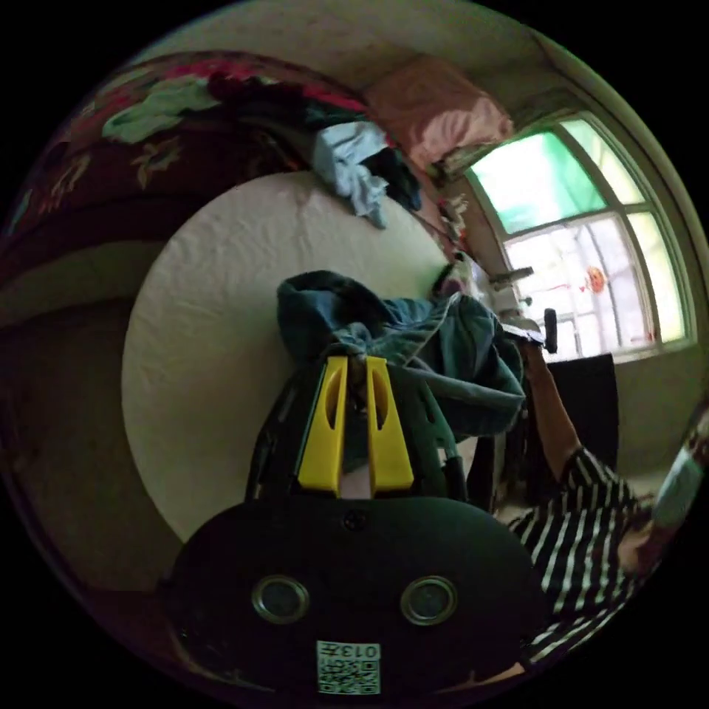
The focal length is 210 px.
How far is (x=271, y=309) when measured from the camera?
0.254 meters

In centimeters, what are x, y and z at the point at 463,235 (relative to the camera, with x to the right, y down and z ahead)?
(74.7, -86.5, 118.0)

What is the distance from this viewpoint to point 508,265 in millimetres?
1157

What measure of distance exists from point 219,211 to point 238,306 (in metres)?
0.154

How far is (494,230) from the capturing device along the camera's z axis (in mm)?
1163

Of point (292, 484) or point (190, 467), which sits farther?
point (190, 467)

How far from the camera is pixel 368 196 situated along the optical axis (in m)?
0.380

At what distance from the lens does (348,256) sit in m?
0.362

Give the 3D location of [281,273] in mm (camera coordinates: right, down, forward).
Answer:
(-106, -123, 269)

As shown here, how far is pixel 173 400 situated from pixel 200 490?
0.104 m

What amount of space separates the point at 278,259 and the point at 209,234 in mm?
106

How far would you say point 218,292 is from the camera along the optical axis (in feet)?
0.687

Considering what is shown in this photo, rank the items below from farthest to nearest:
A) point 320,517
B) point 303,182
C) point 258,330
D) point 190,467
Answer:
point 303,182, point 258,330, point 190,467, point 320,517

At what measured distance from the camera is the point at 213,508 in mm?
167

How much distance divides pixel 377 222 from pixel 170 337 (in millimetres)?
469

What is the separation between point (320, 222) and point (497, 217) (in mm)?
1656

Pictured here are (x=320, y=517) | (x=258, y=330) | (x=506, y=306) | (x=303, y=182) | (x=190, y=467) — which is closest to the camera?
(x=320, y=517)

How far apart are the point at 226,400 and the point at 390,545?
0.226 metres

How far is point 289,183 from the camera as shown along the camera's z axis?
0.290 m

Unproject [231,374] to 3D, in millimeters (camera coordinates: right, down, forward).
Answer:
(-143, 16, 212)

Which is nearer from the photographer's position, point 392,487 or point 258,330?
point 392,487

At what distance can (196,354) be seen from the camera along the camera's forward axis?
188mm

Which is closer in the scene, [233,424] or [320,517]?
[320,517]
